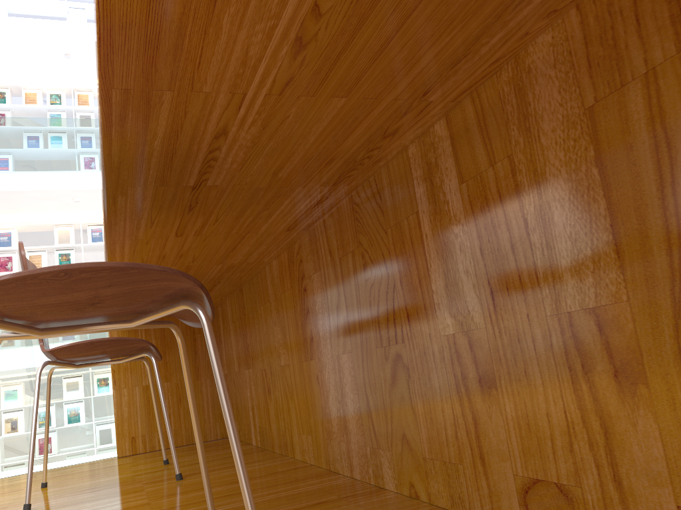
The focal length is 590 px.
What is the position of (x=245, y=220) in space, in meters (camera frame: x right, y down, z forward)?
(-0.20, -0.07, 1.23)

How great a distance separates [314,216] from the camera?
1277mm

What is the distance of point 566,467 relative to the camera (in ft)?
2.14

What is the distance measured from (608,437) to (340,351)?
2.36 feet

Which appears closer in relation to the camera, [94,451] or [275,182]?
[275,182]

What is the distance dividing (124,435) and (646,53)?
92.3 inches

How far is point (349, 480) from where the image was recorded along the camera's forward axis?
123cm

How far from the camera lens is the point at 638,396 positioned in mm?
557

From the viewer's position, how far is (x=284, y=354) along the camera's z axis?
5.43 ft

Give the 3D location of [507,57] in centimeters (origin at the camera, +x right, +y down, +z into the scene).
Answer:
(19, -23, 68)

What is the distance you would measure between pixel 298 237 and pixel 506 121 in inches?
32.0

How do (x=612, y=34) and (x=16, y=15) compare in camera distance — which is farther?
(x=16, y=15)

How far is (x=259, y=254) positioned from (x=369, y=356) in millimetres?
577

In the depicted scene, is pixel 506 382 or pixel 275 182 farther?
pixel 275 182

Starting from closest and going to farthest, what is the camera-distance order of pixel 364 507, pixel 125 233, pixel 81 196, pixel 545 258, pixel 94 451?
pixel 545 258 → pixel 364 507 → pixel 125 233 → pixel 94 451 → pixel 81 196

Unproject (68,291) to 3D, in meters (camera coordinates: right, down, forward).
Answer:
(-0.33, 0.04, 0.71)

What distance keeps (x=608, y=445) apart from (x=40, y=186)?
7.53 metres

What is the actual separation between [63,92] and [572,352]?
932cm

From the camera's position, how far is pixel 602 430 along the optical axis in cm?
60

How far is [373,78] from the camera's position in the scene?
0.69m

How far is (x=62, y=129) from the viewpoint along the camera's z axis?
24.1 ft

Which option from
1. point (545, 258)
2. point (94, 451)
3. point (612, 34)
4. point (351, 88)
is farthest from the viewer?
point (94, 451)

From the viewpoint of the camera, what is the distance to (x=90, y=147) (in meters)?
7.41
